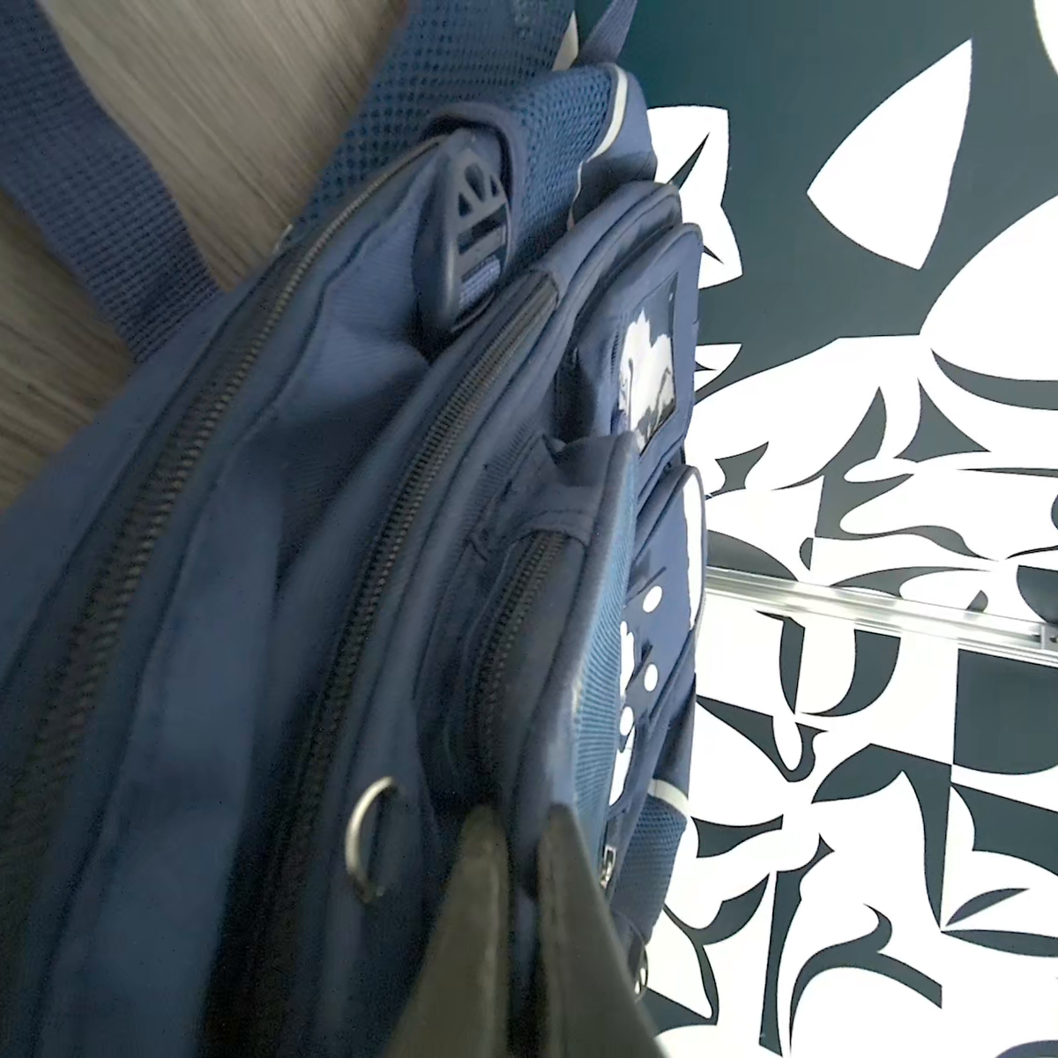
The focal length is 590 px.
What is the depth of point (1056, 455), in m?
0.442
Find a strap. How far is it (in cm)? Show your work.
Location: (66, 163)
Opposite edges: (1, 186), (104, 112)
Apparent size = √((104 - 1)² + (186 - 112)²) = 127 px
Real size ≈ 2.2 cm
Distance from the camera = focal length · real size / apparent size = 590 · 2.2 / 127 = 10.2 cm
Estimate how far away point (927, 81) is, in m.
0.262
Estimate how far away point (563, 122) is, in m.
0.151
